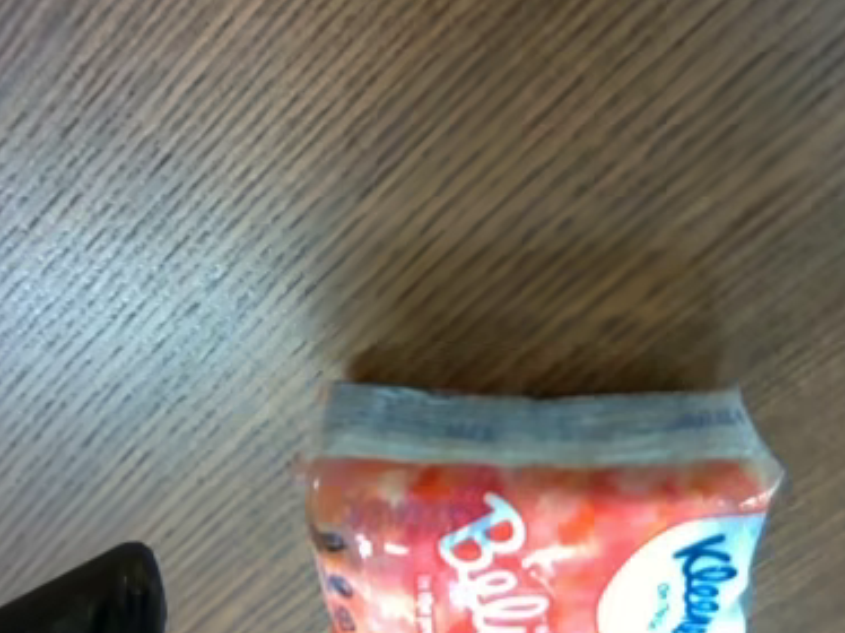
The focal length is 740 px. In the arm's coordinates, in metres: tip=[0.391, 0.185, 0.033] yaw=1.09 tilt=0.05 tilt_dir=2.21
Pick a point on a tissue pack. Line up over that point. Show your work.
Tissue pack: at (534, 552)
Where the gripper would land: (512, 531)
Gap right in the picture ≈ 0.003 m
Gap up in the picture ≈ -0.004 m
Picture right, in the arm's axes = (cos(yaw), sin(yaw)) = (cos(1.09), sin(1.09)) = (0.462, 0.887)
Picture up, in the arm's axes = (-sin(yaw), cos(yaw)) = (-0.887, 0.462)
Move = gap right * picture right + gap up * picture up = 0.003 * (0.462, 0.887) + (-0.004) * (-0.887, 0.462) = (0.005, 0.001) m
Goal = tip + move = (0.391, 0.185) + (0.005, 0.001) = (0.396, 0.186) m
Distance to move = sqrt(0.005^2 + 0.001^2) = 0.005 m
Lined up before moving (within 0.02 m)? 0.005 < 0.02, so yes
